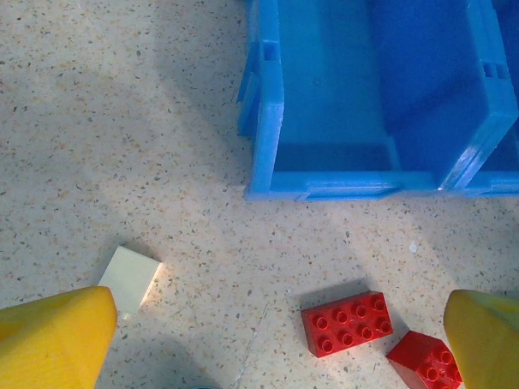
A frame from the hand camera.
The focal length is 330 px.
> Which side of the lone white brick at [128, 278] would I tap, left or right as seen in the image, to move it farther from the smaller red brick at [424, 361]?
Right.
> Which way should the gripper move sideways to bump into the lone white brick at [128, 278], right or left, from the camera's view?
Left.
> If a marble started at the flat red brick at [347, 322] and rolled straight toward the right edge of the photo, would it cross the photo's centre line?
No.
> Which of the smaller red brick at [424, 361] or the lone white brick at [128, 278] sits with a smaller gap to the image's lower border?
The smaller red brick.
